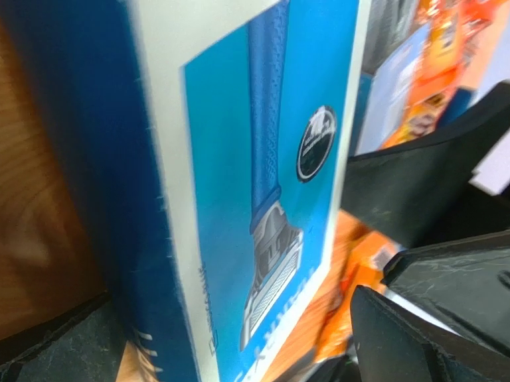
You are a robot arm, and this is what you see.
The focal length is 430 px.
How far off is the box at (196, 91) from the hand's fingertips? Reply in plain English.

About 8 cm straight-line.

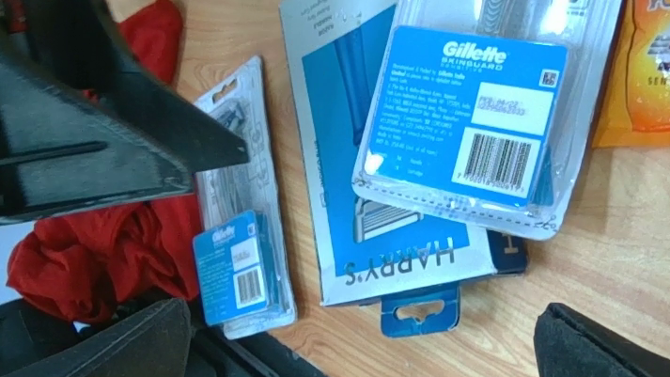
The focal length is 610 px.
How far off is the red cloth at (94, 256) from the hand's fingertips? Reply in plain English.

About 40 cm straight-line.

